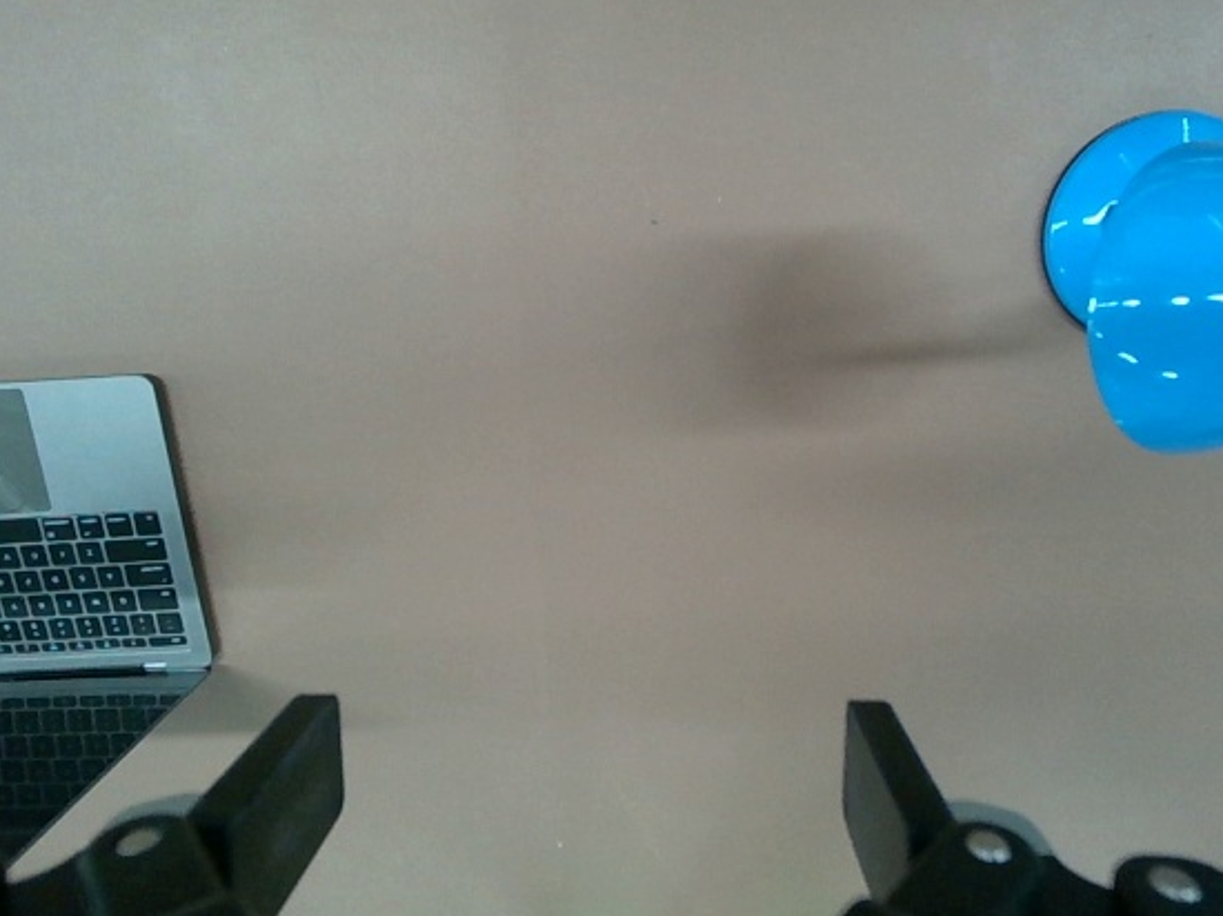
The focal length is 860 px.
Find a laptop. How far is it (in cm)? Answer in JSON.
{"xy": [76, 630], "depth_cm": 59.0}
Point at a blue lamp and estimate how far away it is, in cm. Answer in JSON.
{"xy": [1201, 256], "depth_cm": 30.0}
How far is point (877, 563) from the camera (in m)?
0.590
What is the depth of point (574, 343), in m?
0.552
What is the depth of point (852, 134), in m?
0.521
